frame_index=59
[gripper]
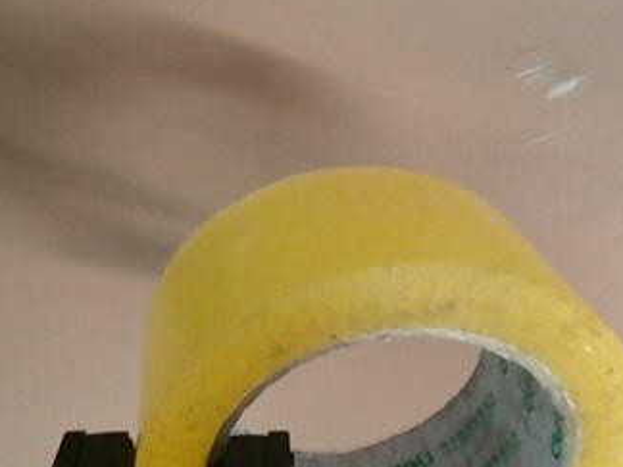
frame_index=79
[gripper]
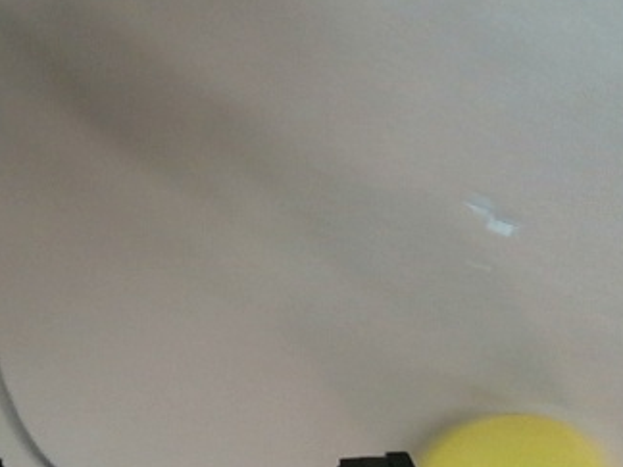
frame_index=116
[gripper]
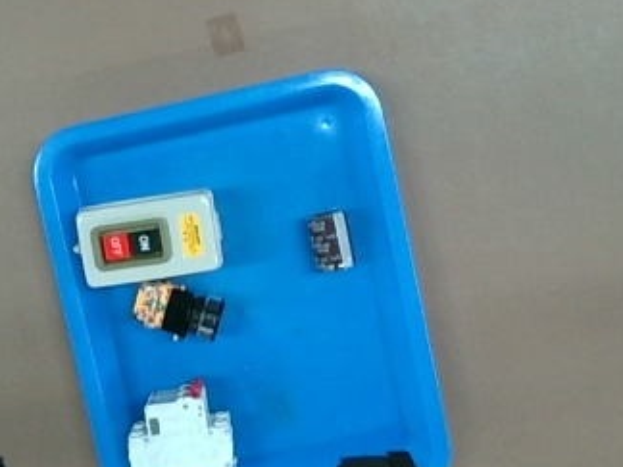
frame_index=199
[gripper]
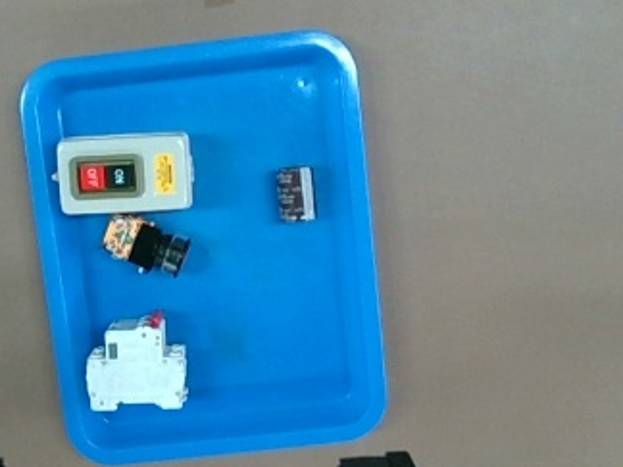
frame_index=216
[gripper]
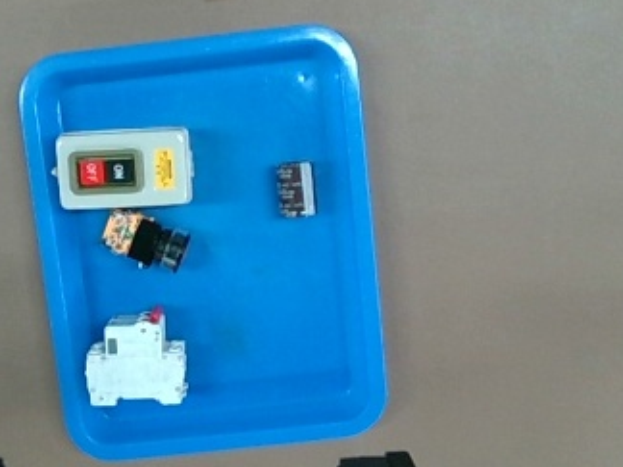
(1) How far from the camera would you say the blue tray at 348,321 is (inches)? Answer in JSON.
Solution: {"result_in": 24.6}
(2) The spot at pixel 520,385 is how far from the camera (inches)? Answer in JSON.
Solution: {"result_in": 25.9}
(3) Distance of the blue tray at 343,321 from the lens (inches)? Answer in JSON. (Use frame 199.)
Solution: {"result_in": 24.8}
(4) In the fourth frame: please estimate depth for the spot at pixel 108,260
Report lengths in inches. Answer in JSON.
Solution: {"result_in": 23.7}
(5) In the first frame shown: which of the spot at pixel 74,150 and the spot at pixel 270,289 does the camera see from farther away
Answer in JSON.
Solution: {"result": "spot at pixel 74,150"}
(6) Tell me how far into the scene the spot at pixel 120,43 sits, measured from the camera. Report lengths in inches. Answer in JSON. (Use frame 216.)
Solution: {"result_in": 22.7}
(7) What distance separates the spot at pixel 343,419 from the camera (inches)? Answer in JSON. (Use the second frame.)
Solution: {"result_in": 17.0}
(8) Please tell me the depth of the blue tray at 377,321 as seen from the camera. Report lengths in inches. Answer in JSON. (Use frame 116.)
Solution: {"result_in": 23.4}
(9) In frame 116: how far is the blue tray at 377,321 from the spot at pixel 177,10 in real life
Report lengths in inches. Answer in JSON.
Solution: {"result_in": 11.2}
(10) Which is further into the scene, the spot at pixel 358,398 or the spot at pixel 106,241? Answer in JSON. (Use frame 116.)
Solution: {"result": "spot at pixel 358,398"}
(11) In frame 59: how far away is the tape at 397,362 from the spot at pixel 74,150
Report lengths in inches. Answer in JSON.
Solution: {"result_in": 7.4}
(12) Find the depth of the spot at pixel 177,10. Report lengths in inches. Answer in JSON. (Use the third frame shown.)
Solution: {"result_in": 21.9}
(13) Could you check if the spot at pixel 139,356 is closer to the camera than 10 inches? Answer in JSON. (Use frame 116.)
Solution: {"result": false}
